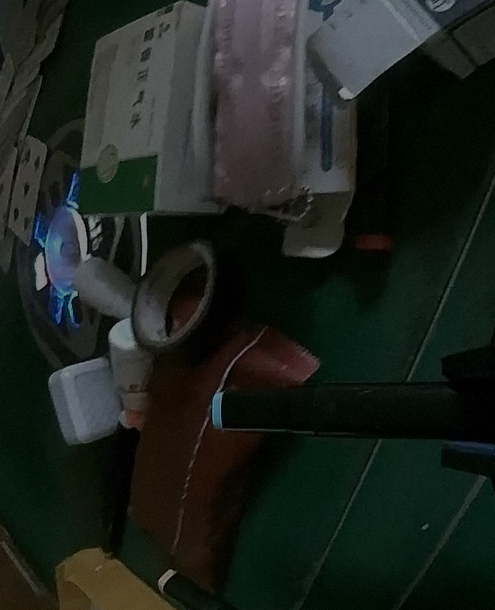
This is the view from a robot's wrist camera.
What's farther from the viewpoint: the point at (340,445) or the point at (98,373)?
point at (98,373)

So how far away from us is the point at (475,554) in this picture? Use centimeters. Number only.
16.6

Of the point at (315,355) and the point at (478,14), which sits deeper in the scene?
point at (315,355)

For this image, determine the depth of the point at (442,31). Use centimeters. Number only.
13.1

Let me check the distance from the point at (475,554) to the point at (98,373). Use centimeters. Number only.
24.3

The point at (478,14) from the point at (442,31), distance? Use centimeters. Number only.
1.3

